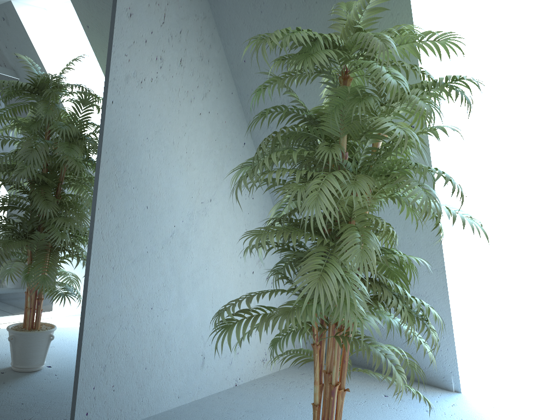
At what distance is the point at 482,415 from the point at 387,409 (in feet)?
1.95

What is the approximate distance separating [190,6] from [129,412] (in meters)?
2.11

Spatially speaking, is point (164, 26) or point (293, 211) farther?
point (164, 26)

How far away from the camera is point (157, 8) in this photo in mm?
2388

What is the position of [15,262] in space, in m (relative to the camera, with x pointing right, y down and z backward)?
(-1.04, 0.21, -1.91)

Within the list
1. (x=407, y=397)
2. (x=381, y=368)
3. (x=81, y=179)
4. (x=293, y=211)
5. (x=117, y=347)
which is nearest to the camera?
(x=293, y=211)

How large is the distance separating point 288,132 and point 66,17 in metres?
1.06

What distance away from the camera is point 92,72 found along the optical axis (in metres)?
2.14

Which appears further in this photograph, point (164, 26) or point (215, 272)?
point (215, 272)

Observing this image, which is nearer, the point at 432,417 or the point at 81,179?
the point at 81,179

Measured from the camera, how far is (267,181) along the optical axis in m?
1.72

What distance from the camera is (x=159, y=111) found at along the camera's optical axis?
2440mm

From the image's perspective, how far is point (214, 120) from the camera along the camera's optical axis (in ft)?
9.11

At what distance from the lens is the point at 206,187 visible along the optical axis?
275 cm

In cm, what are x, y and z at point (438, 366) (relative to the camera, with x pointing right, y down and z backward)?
(109, 107, -333)

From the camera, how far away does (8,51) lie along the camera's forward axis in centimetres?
184

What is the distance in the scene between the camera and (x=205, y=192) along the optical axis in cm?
275

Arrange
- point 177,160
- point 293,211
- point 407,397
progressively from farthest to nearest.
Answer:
point 407,397, point 177,160, point 293,211

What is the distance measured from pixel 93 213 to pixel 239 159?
105cm

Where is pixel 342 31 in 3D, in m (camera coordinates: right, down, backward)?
(0.23, -0.66, -1.80)

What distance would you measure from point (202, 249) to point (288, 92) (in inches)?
44.5

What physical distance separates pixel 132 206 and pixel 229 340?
1.02 meters

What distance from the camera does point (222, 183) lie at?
286 centimetres
